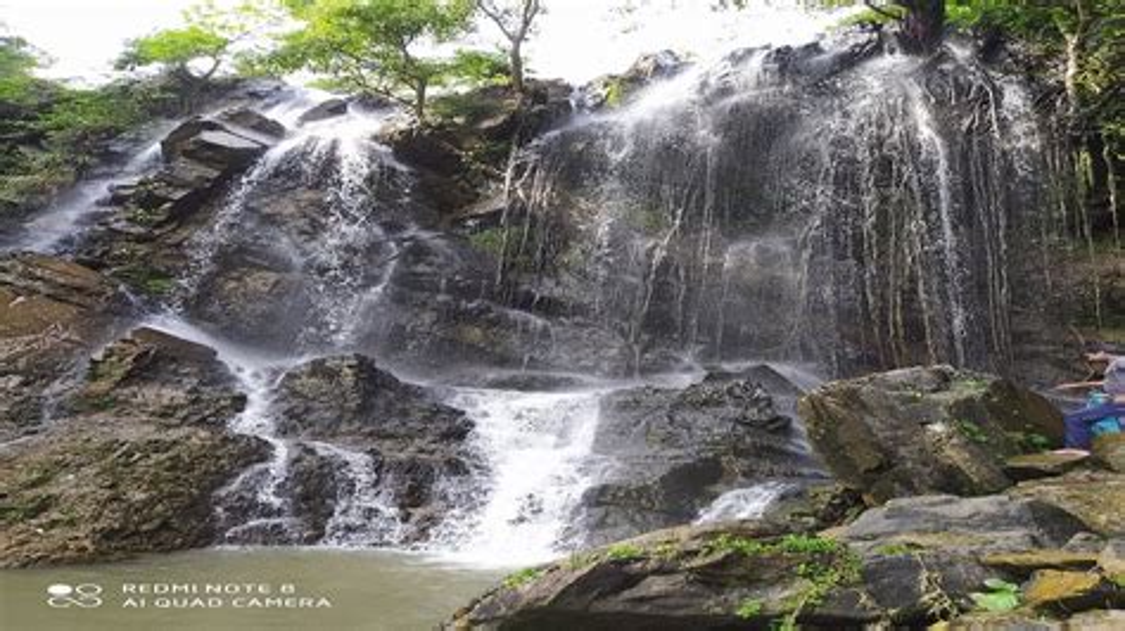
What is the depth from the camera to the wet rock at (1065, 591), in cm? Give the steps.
Edges: (1022, 590), (1120, 595)
Actual size across the line of sight ~ 39.9 cm
Apparent size = sqrt((1120 - 1022)**2 + (595 - 590)**2) = 98 px
Focal length ~ 900 px
Depth = focal length * actual size / apparent size = 900 * 39.9 / 98 = 366.4 cm
